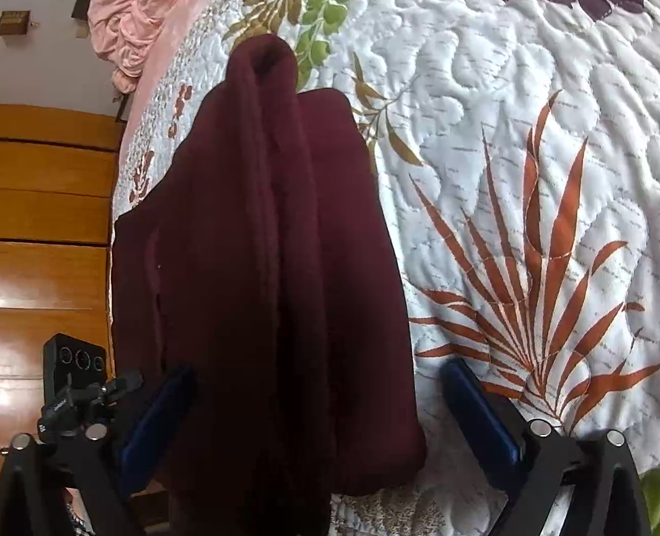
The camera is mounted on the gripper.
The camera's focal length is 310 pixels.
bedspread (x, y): [570, 183]
